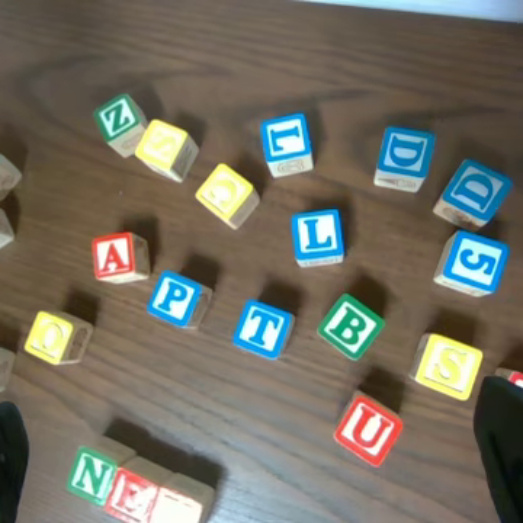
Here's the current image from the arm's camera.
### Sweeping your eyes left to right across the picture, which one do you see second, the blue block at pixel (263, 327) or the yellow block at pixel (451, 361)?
the yellow block

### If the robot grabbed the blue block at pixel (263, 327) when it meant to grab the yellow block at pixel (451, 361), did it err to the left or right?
left

